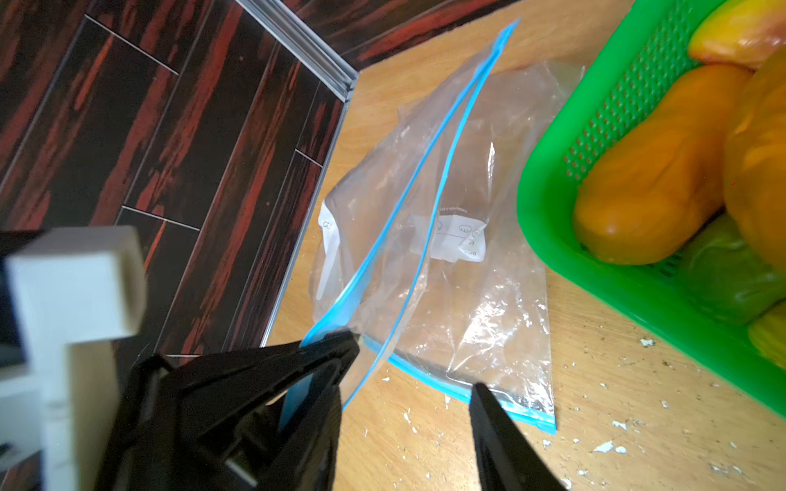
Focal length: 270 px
Q1. Sideways and up-down adjustment to point the claw at the green basket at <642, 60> in inches? Reply in plain English.
A1. Roughly 6.8 inches right and 4.3 inches up.

Q2. Sideways and up-down adjustment to point the claw at the biggest orange mango at <651, 191> in inches? Reply in plain English.
A2. Roughly 6.4 inches right and 1.4 inches up.

Q3. How far must I push the gripper forward so the fingertips line up with the green basket in inches? Reply in plain English.
A3. 6.6 inches from the fingertips.

Q4. Along the gripper's axis, how far is the biggest orange mango at <651, 191> ahead of the jaws in inches? Reply in plain English.
A4. I'd say 4.4 inches.

